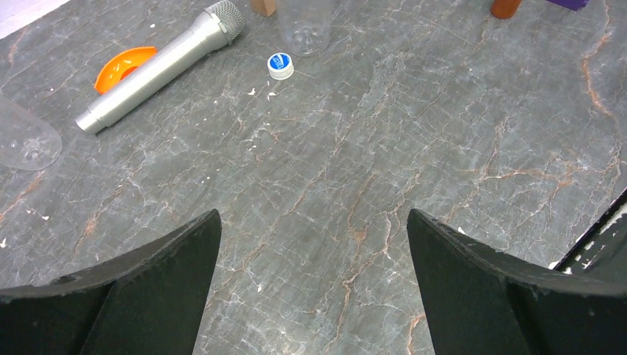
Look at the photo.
<question>Tell me the width of the white cap in the real world. [centimeters]</question>
<answer>2.9</answer>
<question>Tell me the distance between the camera and the white cap. [centimeters]</question>
<answer>38.2</answer>
<question>distance the white cap seen at (279, 62) and the bottle seen at (303, 41)
[centimeters]</question>
<answer>3.9</answer>
<question>depth of the bottle seen at (303, 41)
[centimeters]</question>
<answer>38.3</answer>
